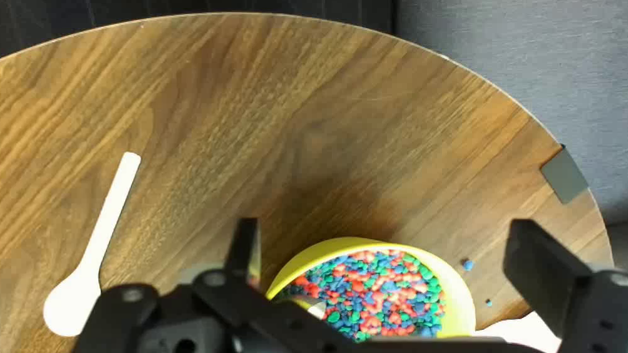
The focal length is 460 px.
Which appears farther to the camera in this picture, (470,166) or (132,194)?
(470,166)

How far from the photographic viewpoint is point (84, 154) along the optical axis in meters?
0.298

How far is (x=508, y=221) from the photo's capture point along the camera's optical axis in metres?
0.401

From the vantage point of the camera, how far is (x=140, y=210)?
1.053 feet

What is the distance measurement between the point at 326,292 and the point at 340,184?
0.085 meters

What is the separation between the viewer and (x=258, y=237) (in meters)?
0.146

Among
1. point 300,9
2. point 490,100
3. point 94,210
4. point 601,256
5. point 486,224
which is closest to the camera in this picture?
point 94,210

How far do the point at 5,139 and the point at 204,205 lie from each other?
132 millimetres

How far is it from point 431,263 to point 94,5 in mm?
856

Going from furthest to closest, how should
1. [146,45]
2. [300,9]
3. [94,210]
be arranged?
[300,9] → [94,210] → [146,45]

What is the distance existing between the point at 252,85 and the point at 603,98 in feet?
3.350

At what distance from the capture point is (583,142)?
1.114 m

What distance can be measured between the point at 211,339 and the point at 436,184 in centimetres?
28.7

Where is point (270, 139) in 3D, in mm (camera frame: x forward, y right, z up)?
(325, -31, 26)

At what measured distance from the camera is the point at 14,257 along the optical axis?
31.2 cm

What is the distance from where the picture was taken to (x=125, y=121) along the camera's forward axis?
29.7cm

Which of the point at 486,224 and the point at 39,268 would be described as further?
the point at 486,224

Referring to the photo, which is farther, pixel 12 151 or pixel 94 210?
pixel 94 210

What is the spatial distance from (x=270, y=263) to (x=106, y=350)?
0.907ft

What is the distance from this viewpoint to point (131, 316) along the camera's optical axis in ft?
0.318

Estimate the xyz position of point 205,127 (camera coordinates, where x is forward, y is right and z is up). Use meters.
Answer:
(0.311, -0.074, 0.033)

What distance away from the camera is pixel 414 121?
346 millimetres

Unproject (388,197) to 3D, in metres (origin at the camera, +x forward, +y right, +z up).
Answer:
(0.365, 0.058, -0.017)
